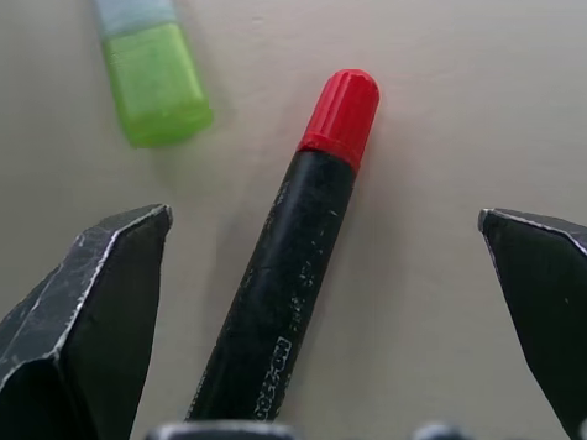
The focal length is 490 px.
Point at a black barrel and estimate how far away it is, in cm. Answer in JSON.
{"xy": [282, 278], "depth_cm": 11.7}
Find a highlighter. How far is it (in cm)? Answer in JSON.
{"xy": [141, 19], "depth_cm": 15.4}
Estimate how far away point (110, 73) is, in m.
0.147
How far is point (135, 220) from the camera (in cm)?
8.3
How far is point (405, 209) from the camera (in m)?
0.134
